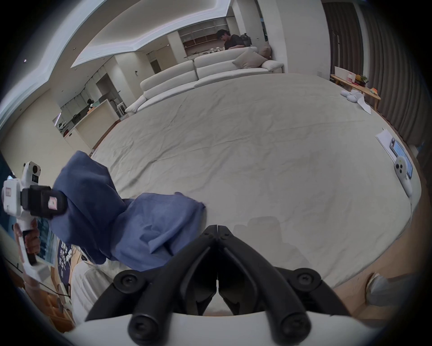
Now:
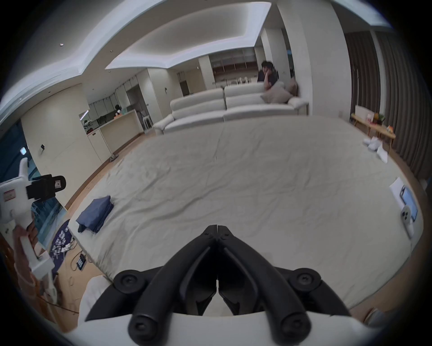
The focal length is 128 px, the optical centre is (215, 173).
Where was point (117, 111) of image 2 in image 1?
[90, 106]
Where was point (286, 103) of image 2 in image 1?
[260, 66]
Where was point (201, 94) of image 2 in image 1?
[170, 69]
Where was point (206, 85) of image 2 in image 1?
[177, 60]
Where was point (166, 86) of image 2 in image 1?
[136, 69]
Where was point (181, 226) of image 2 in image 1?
[136, 192]
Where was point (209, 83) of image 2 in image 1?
[181, 58]
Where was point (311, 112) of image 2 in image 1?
[286, 73]
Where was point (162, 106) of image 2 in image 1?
[134, 89]
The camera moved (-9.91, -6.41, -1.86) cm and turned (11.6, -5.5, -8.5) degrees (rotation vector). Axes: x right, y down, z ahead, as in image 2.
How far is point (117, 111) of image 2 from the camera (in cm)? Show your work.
Match in image 1: (90, 106)
Lens distortion: too large to triangulate
Depth by eye ≈ 376.1 cm
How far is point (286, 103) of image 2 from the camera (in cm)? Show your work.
Match in image 1: (260, 66)
Lens distortion: too large to triangulate
Depth by eye ≈ 173.9 cm
